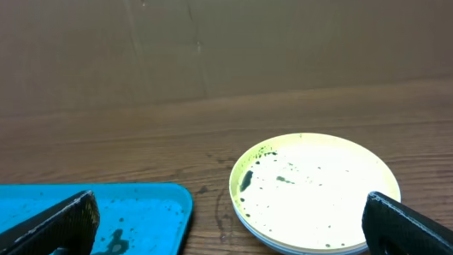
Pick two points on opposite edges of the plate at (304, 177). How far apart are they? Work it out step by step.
Actual size ≈ 17.5 cm
Edges: (231, 194), (399, 194)
Size in pixels = 399 - 231 = 168 px
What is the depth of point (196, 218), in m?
0.330
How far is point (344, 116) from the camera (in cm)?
48.0
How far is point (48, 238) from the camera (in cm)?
7.0
